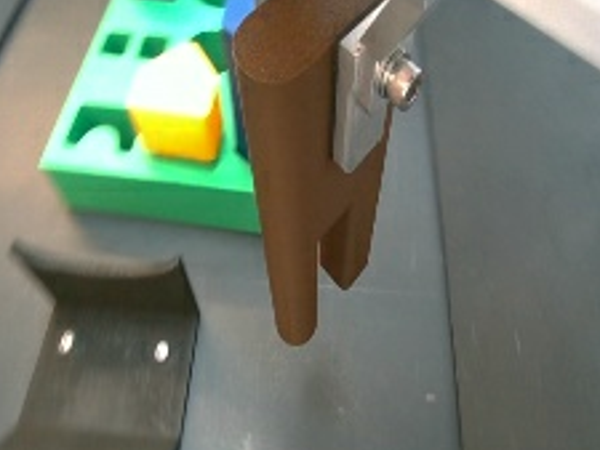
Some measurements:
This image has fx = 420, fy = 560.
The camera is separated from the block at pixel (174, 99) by 31.4 centimeters.
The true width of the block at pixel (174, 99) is 7.0 centimeters.
